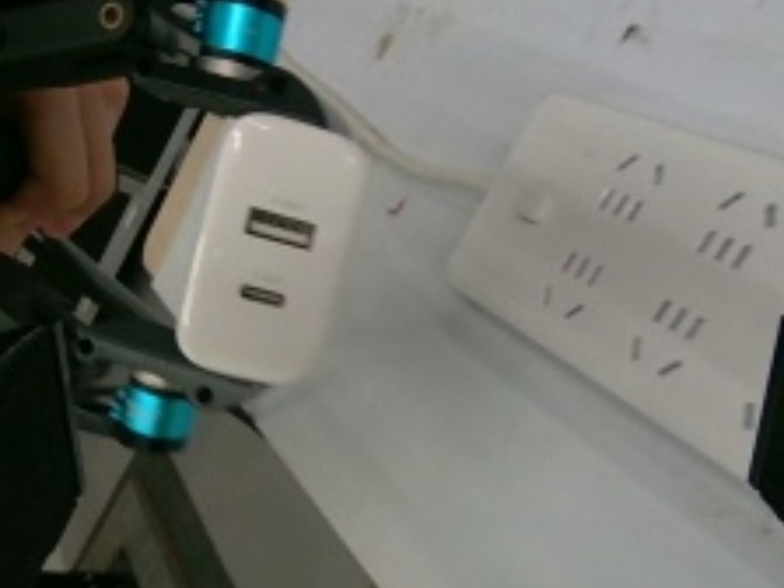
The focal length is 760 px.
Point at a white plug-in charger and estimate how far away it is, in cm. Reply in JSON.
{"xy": [285, 180], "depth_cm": 14.3}
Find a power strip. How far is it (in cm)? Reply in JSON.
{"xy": [652, 239], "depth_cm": 25.2}
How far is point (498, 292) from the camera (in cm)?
29.4
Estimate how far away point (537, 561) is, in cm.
28.4
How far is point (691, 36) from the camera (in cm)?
29.3
